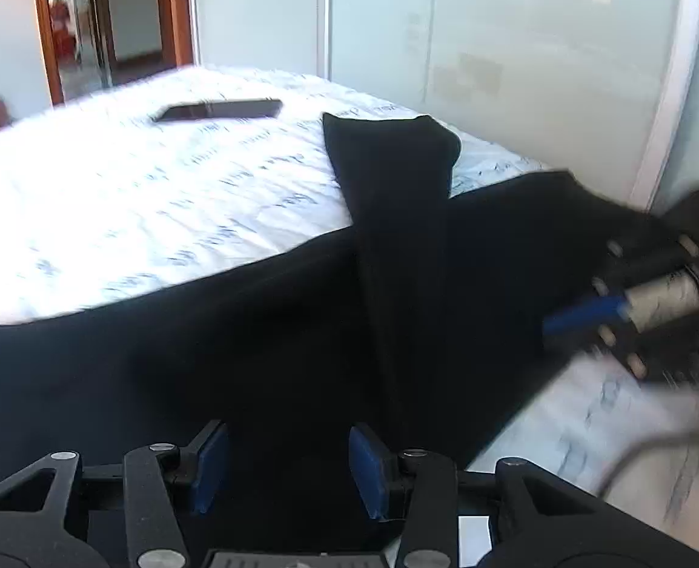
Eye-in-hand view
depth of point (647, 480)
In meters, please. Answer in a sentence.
Along the camera's viewing axis, point (647, 480) is 0.173 m out.
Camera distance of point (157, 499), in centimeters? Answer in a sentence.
Measured from the camera, point (157, 499) is 7.0 cm away.
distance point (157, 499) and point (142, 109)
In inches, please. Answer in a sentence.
The straight-line distance between point (157, 499) and point (142, 109) is 24.0 in.
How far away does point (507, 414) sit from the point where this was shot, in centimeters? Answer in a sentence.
The estimated depth of point (507, 414) from the camera is 20.5 cm.
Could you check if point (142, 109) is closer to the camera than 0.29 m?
No
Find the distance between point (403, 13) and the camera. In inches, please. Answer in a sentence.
From where the picture was taken, point (403, 13) is about 30.9 in away.
